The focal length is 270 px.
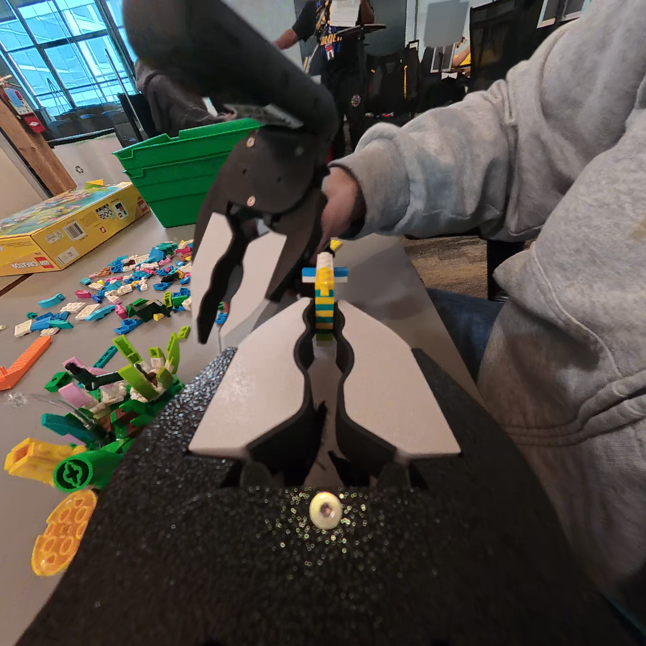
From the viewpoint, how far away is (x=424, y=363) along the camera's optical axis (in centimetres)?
8.9

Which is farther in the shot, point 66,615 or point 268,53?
point 268,53

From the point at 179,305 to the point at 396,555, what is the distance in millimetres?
316

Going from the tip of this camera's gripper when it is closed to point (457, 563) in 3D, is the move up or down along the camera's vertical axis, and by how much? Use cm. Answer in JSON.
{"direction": "down", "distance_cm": 4.8}

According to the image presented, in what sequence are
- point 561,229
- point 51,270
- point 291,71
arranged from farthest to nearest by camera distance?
point 51,270 > point 561,229 > point 291,71

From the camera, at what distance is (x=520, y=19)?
163.0 centimetres

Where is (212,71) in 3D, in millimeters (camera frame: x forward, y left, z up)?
(110, 45, 102)

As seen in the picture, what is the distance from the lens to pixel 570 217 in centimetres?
16.2

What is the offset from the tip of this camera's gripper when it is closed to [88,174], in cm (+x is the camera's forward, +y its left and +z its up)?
(334.7, 301.5, 190.8)

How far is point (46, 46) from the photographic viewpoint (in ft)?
12.622

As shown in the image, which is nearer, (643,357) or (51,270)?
(643,357)

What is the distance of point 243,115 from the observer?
0.159m

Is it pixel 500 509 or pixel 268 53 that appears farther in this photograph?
pixel 268 53

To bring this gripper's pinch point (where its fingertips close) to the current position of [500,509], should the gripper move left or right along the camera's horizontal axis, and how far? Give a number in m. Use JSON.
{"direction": "right", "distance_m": 0.034}

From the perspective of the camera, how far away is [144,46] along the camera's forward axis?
10.2 centimetres

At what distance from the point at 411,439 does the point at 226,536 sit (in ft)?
0.142

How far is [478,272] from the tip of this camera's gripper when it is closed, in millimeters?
1572

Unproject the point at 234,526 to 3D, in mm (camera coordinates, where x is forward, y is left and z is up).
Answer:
(47, 16, -36)

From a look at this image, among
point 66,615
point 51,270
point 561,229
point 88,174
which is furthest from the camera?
point 88,174

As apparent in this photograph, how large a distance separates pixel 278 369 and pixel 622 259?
0.164 metres

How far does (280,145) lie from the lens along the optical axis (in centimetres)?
17.1

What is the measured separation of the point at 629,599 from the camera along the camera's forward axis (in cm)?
14.3

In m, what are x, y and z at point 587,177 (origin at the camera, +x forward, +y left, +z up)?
(0.166, -0.162, 0.089)

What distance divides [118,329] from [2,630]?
0.223 meters

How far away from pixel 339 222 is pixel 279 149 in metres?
0.074

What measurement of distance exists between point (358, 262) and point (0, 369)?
366 millimetres

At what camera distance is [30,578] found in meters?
0.139
